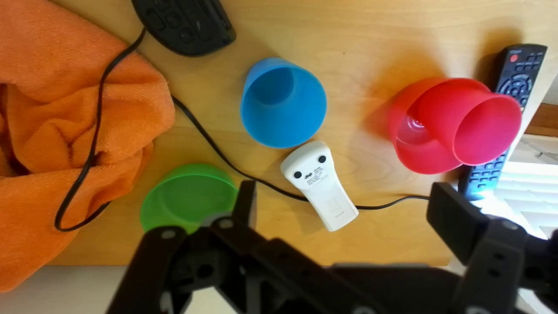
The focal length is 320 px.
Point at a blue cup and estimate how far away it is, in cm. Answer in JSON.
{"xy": [284, 104], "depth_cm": 36.3}
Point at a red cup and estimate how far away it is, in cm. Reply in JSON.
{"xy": [467, 130], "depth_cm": 38.0}
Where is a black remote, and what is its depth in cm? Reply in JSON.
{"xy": [518, 61], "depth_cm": 36.4}
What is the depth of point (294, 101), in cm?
35.8
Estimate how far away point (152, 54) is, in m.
0.319
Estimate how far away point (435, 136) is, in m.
0.367
